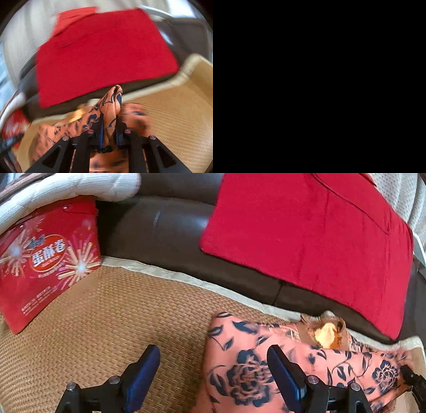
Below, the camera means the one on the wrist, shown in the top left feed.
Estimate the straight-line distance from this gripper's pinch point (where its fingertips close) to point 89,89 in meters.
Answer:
0.307

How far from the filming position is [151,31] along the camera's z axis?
36.3 cm

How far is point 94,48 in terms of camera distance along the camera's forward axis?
1.319 feet

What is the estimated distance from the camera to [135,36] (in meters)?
0.370

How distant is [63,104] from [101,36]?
46.8 cm

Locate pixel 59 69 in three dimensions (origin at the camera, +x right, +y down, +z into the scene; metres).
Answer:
(-0.300, -0.143, 0.433)

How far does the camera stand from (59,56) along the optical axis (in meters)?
0.431

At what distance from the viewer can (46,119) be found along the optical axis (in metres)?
0.446

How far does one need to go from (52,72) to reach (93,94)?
1.084 ft

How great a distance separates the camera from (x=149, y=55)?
36.7 centimetres

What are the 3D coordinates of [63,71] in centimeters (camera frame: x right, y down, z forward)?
(-27.3, -12.7, 43.2)

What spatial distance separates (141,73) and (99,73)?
217 mm

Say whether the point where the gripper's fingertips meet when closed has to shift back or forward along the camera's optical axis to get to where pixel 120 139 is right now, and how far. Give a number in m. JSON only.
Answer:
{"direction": "back", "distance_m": 0.061}

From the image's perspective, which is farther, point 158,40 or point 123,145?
point 158,40

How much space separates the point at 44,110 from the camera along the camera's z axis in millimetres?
458

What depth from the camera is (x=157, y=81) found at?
368 millimetres

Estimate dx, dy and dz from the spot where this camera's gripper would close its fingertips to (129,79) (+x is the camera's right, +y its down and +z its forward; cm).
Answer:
(11.0, -10.0, 25.8)

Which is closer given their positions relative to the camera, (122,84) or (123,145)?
(123,145)

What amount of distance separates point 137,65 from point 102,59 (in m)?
0.187

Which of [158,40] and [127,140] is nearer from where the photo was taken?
[127,140]

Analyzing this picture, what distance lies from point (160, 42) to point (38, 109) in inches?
39.92

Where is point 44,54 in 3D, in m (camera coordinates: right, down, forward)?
(-0.499, -0.302, 0.443)

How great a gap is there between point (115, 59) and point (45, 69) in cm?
48.7

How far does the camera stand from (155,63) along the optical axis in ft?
1.194

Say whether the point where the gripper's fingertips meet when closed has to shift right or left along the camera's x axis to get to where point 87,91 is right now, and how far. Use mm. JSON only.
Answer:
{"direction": "left", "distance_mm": 108}
